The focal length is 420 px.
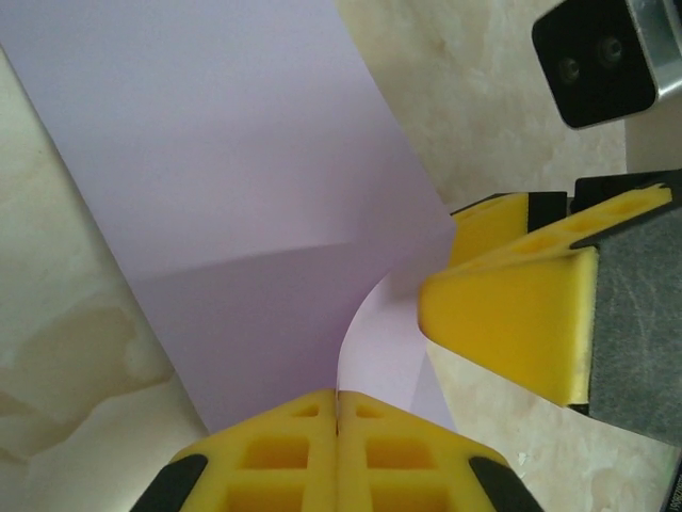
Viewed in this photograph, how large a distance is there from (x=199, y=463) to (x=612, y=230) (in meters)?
0.089

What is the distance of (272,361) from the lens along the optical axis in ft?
0.414

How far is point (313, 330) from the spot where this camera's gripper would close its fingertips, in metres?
0.040

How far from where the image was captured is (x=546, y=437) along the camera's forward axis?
0.757 ft

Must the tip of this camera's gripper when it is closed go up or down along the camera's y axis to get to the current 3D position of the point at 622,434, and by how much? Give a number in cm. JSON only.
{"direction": "down", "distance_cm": 9.0}

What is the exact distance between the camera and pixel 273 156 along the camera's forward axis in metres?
0.136

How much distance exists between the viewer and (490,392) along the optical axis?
205 mm

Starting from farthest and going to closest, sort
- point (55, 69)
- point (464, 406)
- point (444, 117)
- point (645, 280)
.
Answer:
1. point (444, 117)
2. point (464, 406)
3. point (55, 69)
4. point (645, 280)

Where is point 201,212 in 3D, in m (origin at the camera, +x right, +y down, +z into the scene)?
(-0.039, -0.014, 0.123)

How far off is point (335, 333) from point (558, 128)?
0.852 ft

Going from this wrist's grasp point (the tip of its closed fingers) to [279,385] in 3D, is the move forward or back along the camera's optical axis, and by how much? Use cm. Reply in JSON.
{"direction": "forward", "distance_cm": 3.3}

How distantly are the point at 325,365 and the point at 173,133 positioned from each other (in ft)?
0.275

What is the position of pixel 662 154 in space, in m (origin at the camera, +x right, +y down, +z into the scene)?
(0.109, -0.035, 0.137)

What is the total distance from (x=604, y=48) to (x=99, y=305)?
0.544 ft

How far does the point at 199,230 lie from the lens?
122 millimetres

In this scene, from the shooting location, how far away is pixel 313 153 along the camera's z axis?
5.59 inches

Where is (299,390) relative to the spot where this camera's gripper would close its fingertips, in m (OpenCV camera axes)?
(-0.011, 0.006, 0.035)

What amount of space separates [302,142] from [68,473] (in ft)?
0.368

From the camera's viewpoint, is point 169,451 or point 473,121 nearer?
point 169,451

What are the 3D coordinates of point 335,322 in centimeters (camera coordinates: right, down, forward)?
(0.0, 2.0, 13.5)

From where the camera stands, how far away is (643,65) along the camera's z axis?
12.1cm

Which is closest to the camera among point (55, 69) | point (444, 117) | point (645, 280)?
point (645, 280)

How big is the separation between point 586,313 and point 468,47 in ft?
0.670

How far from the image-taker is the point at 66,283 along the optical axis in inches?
4.04

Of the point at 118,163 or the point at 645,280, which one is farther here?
the point at 118,163

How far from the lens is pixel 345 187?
14.4 centimetres

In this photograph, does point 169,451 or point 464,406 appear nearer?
point 169,451
